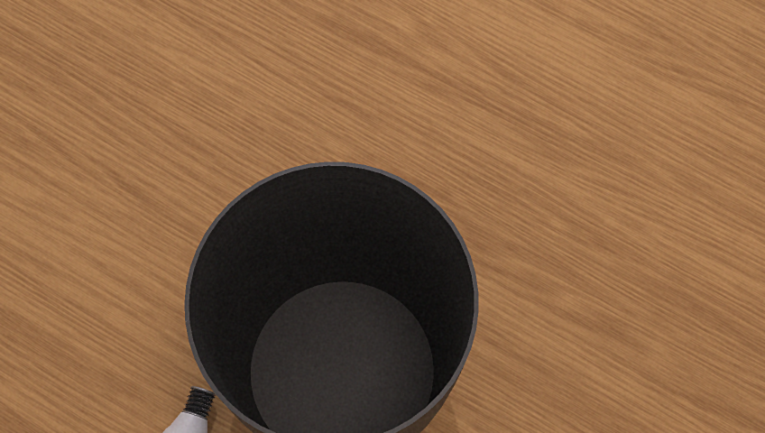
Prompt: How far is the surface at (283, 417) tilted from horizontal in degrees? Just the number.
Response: 0

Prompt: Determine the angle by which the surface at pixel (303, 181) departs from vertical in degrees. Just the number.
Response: 0

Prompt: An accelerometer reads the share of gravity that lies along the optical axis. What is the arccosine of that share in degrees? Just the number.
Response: 19

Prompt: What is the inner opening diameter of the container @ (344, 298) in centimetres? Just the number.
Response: 9.4

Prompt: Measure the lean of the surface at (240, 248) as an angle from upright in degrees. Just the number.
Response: 1

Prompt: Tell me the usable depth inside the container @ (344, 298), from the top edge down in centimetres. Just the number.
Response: 12.8

